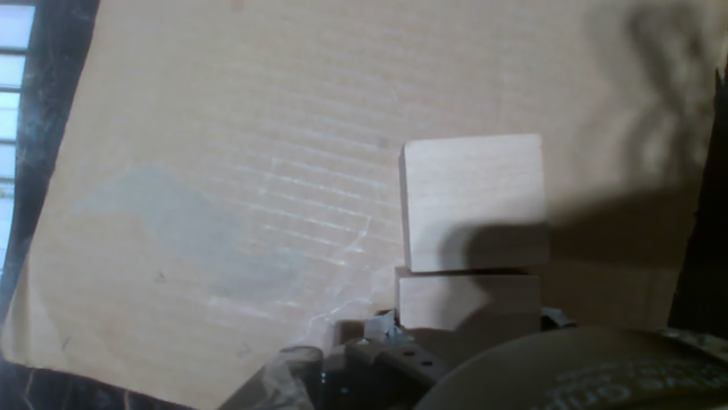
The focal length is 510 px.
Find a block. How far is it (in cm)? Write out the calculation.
Position in the image: (471, 178)
Edge pixels: (403, 207), (545, 199)
Span in pixels = sqrt((545 - 403)**2 + (207 - 199)**2) = 142 px
Real span ~ 5.2 cm
Distance = focal length * real span / span in pixels = 510 * 5.2 / 142 = 18.7 cm
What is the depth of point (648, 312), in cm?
23.4
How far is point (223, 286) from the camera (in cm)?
23.9
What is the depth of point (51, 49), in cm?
25.3
